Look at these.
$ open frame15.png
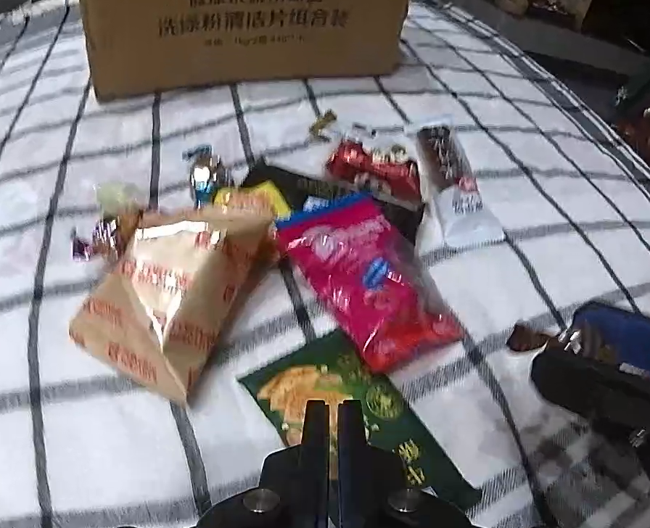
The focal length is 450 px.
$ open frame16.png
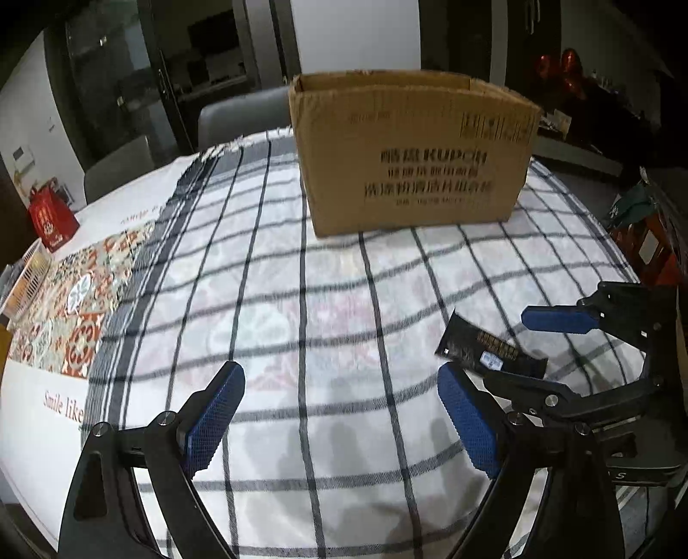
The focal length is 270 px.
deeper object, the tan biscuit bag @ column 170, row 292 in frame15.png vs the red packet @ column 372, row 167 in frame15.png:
The red packet
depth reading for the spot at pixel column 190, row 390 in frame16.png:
7 inches
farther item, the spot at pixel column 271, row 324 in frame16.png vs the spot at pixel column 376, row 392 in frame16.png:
The spot at pixel column 271, row 324 in frame16.png
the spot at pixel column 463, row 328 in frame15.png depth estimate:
8 inches
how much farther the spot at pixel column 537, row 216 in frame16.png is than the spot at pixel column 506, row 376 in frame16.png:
6 inches
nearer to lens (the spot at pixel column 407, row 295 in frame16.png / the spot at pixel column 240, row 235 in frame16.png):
The spot at pixel column 407, row 295 in frame16.png
